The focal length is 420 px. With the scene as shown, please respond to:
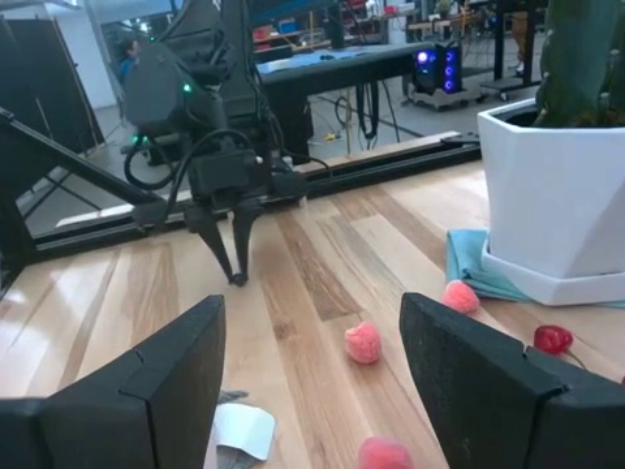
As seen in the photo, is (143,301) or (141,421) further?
(143,301)

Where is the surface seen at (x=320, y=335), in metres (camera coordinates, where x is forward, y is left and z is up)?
(0.364, -0.006, -0.087)

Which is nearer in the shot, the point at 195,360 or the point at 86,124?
the point at 195,360

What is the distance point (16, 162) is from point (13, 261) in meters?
0.14

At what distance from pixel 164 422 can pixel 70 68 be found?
5556mm

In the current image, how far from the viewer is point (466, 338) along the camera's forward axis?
3.15 inches

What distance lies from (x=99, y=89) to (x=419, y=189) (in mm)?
5204

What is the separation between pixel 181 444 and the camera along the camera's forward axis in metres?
0.07

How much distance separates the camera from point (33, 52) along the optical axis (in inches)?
155.65

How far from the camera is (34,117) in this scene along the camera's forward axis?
3809mm

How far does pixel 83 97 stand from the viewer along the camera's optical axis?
185.32 inches

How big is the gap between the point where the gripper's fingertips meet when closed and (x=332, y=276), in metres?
0.34

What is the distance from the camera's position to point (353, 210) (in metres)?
0.59

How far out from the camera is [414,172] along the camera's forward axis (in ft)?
2.24

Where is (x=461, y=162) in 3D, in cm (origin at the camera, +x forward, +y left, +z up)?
(69.5, -23.4, 11.5)

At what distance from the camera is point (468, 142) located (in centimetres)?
72.4

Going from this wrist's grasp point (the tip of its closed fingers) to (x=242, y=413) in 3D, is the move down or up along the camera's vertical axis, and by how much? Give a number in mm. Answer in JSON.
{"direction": "down", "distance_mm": 102}

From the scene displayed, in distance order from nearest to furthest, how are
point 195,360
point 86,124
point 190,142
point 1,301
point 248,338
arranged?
point 195,360 < point 248,338 < point 190,142 < point 1,301 < point 86,124

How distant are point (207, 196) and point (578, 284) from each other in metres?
0.33

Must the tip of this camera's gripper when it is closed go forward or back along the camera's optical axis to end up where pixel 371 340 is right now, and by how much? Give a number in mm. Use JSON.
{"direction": "forward", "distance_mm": 211}

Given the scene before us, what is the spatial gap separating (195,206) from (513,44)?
18.029ft

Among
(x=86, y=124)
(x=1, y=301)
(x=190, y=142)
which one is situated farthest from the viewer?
(x=86, y=124)

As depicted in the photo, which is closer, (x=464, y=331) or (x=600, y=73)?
(x=464, y=331)

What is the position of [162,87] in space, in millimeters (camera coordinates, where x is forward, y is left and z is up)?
(359, 132, 128)

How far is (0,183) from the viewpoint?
52.2cm

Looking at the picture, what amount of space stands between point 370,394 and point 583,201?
205 mm

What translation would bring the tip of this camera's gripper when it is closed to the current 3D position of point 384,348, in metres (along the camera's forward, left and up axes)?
(0.232, -0.056, -0.071)
